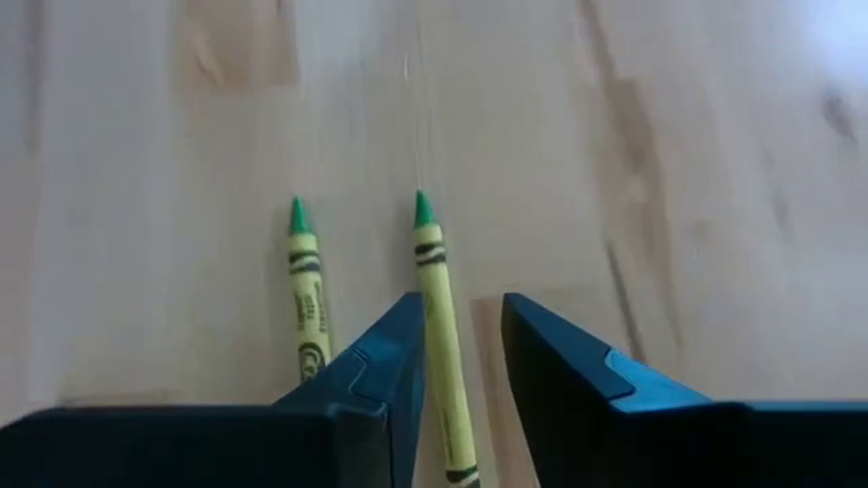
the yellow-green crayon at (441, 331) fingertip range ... 19 millimeters
